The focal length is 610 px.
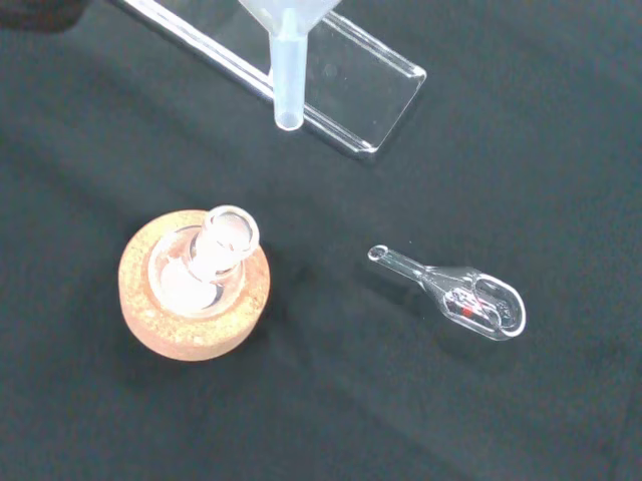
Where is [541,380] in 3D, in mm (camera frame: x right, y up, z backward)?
(138, -89, -394)

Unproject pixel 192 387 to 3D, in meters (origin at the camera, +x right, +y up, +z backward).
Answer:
(-0.071, -0.079, -0.332)

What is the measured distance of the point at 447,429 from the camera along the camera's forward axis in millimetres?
362

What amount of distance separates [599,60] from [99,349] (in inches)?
19.13

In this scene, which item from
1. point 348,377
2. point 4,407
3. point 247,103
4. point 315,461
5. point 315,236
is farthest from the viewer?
point 247,103

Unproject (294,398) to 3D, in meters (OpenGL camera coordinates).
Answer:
(-0.017, -0.088, -0.344)

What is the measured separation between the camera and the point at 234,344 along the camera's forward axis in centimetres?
34.0

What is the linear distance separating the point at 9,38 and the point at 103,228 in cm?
15.0

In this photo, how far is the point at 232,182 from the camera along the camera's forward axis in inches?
15.55

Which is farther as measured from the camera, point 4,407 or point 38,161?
point 38,161

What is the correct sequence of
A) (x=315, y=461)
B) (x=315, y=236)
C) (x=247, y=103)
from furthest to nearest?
(x=247, y=103) > (x=315, y=236) > (x=315, y=461)

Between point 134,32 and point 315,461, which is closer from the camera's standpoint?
point 315,461

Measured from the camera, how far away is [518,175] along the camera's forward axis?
46.7cm

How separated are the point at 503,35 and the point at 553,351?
11.15 inches

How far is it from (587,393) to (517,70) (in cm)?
27.1

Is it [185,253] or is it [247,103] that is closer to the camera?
[185,253]

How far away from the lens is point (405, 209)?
16.67 inches

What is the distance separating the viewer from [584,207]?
471 mm

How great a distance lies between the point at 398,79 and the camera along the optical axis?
1.561ft

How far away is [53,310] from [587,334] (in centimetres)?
33.6

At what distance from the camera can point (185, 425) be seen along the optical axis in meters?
0.322

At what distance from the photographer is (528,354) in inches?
15.72

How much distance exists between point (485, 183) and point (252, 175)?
174 millimetres
